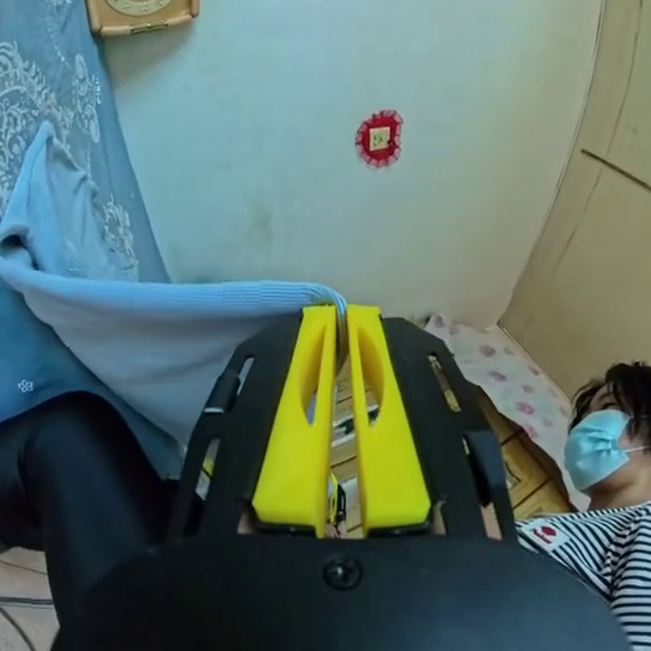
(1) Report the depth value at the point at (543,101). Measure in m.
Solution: 2.110 m
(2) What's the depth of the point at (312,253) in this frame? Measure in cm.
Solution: 240.9 cm
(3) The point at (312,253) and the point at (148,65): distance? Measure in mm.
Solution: 1607 mm
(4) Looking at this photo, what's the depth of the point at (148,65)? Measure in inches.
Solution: 46.2 in
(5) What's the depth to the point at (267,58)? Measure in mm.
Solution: 1381 mm
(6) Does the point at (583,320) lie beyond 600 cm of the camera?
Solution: nope
